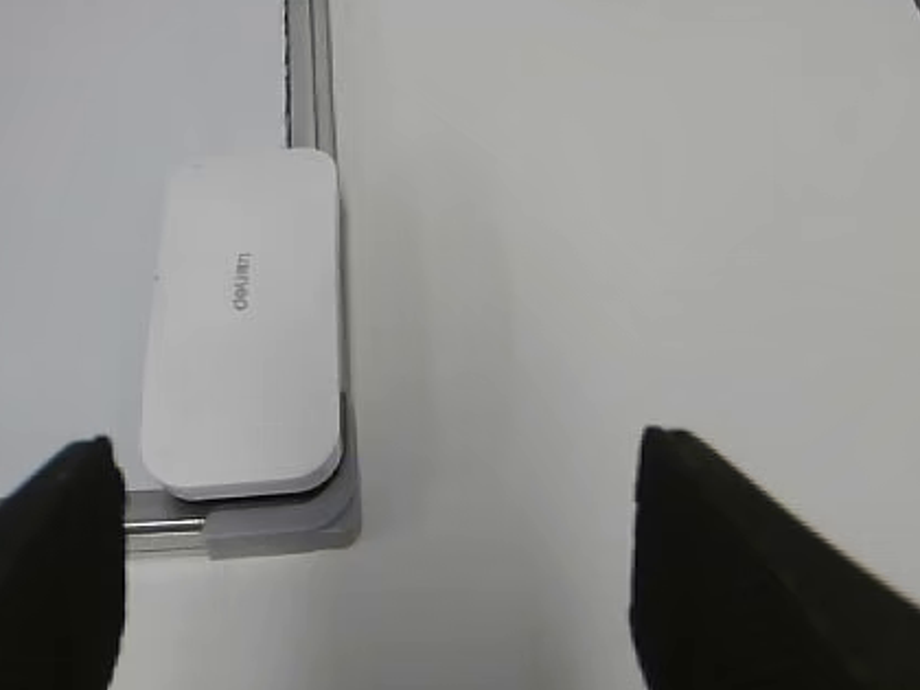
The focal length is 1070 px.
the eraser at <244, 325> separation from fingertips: 8 inches
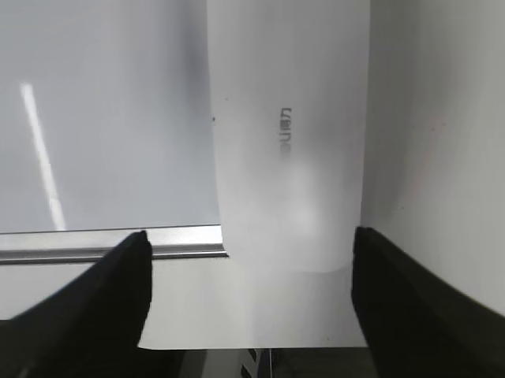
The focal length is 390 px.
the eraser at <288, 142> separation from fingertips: 2 inches
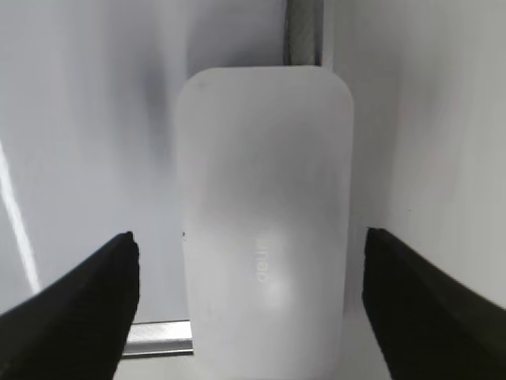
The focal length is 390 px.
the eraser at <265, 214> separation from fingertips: 1 inch
